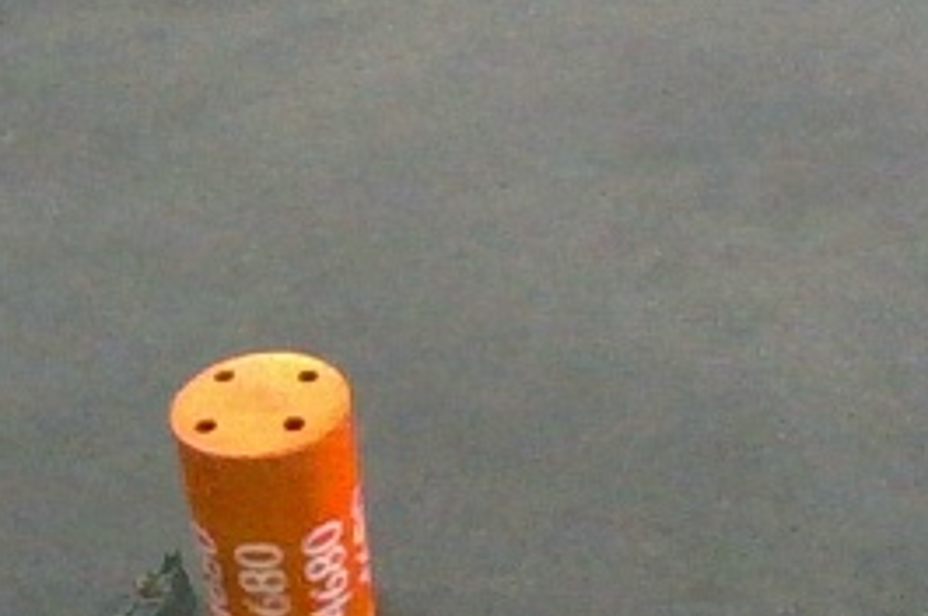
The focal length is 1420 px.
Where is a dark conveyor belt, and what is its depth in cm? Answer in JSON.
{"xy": [908, 488], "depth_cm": 46.8}
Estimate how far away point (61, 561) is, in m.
0.426
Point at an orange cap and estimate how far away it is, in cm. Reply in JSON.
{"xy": [264, 425], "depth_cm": 35.4}
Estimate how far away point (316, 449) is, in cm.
35.3
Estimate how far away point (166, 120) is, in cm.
71.6
